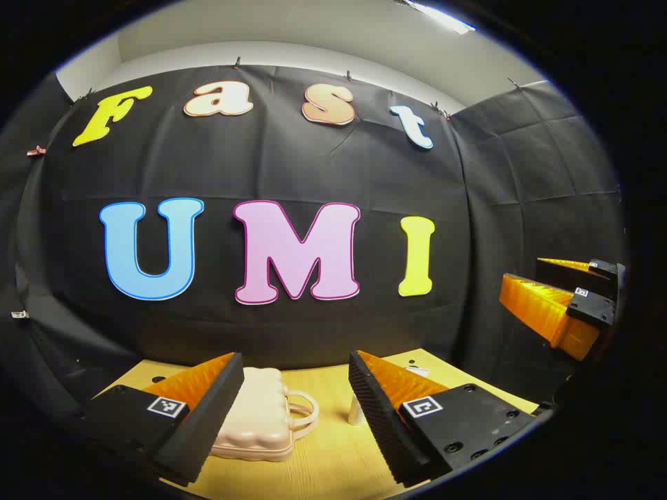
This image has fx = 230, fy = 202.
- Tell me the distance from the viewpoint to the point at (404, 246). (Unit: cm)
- 72.8 centimeters.
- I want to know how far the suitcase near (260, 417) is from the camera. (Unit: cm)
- 26.1 centimeters.
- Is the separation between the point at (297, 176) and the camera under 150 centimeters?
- Yes.
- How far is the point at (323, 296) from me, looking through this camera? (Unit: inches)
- 24.6 inches.
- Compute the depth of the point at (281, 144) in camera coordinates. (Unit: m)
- 0.601 meters.
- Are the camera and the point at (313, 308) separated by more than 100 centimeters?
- No.
